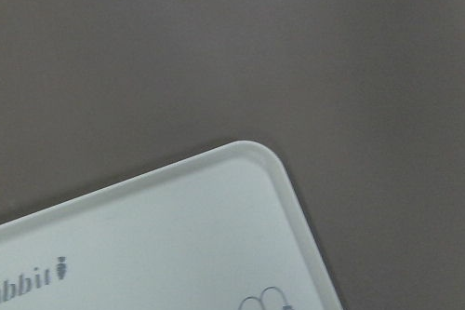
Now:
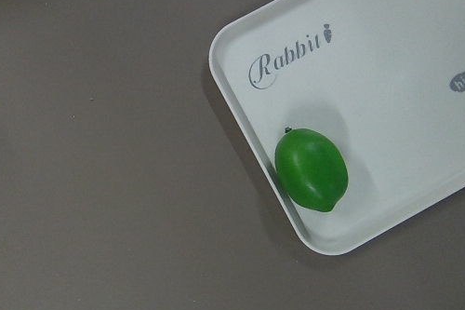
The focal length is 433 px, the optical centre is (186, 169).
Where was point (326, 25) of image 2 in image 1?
[61, 258]
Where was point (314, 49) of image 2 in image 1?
[42, 286]
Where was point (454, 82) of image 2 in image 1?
out of view
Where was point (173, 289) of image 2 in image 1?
out of view
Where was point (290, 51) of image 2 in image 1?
[11, 286]
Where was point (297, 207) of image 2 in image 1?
out of view
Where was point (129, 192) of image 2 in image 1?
out of view
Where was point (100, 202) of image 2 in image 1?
out of view
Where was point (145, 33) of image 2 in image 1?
out of view
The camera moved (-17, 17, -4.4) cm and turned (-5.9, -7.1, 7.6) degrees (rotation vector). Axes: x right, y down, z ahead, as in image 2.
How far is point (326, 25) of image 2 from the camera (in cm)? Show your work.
In image 1: (61, 258)
Lens distortion: small
With the camera's turn undone = (61, 258) rotated by (5.9, 7.1, -7.6) degrees = (128, 222)
Disparity in x = 128 - 326 = -198 px
Pixels from centre = 128 - 186 = -58 px
Depth = (focal length · move right - pixels from centre · move ahead) / disparity = (433 · (-17) - (-58) · (-4.4)) / (-198) = (-7361 - 255.2) / (-198) = -7616.2 / (-198) = 38.5 cm
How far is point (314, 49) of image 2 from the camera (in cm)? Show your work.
In image 1: (42, 286)
Lens distortion: small
With the camera's turn undone = (42, 286) rotated by (5.9, 7.1, -7.6) degrees = (115, 250)
Disparity in y = 250 - 49 = 201 px
Pixels from centre = 250 - 169 = 81 px
Depth = (focal length · move down - pixels from centre · move ahead) / disparity = (433 · 17 - 81 · (-4.4)) / 201 = (7361 - (-356.4)) / 201 = 7717.4 / 201 = 38.4 cm
